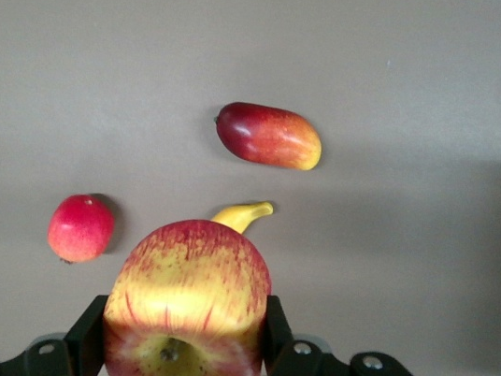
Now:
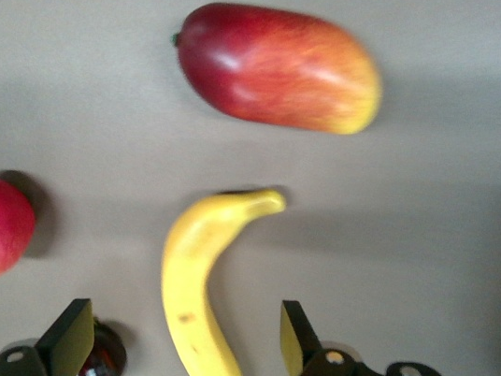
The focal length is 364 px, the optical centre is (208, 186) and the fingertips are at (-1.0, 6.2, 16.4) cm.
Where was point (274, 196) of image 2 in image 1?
[267, 205]
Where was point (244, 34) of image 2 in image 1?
[254, 119]
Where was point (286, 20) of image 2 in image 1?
[275, 113]
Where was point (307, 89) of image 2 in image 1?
[286, 146]
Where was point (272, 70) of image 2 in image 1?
[269, 137]
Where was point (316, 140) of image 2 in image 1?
[290, 173]
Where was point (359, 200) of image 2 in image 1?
[314, 207]
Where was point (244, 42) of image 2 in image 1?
[254, 123]
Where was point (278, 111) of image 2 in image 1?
[271, 157]
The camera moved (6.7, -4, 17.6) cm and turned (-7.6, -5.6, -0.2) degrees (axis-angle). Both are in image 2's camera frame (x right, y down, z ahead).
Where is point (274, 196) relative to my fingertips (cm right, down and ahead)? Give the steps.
In image 1: (267, 205)
Lens distortion: small
Without the rotation = (267, 205) rotated by (7.6, 5.6, 0.2) degrees = (304, 157)
Shift in y = 157 − 196 = -39 px
Pixels from centre = 157 − 186 = -29 px
Depth = (focal length × move down − pixels from centre × move ahead) / shift = (364 × (-4) − (-29) × 17.6) / (-39) = (-1456 − (-510.4)) / (-39) = -945.6 / (-39) = 24.2 cm
Right of the camera = (x − centre x) × depth / focal length = (274 − 208) × 24.2 / 364 = 4.4 cm
Down from the camera = (y − centre y) × depth / focal length = (196 − 186) × 24.2 / 364 = 0.7 cm
Offset = (right, down, depth) − fingertips = (4.4, 0.7, 24.2) − (-1.0, 6.2, 16.4) = (5.4, -5.5, 7.8) cm
Is that point where the fingertips would close? no
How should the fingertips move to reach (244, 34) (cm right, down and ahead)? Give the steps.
In image 1: (254, 119)
Lens distortion: small
Without the rotation = (254, 119) rotated by (7.6, 5.6, 0.2) degrees = (293, 66)
Shift in x = 293 − 244 = 49 px
Pixels from centre = 293 − 208 = 85 px
Depth = (focal length × move right − pixels from centre × move ahead) / shift = (364 × 6.7 − 85 × 17.6) / 49 = (2438.8 − 1496) / 49 = 942.8 / 49 = 19.2 cm
Right of the camera = (x − centre x) × depth / focal length = (244 − 208) × 19.2 / 364 = 1.9 cm
Down from the camera = (y − centre y) × depth / focal length = (34 − 186) × 19.2 / 364 = -8.0 cm
Offset = (right, down, depth) − fingertips = (1.9, -8.0, 19.2) − (-1.0, 6.2, 16.4) = (2.9, -14.2, 2.8) cm
Is that point where the fingertips would close? no
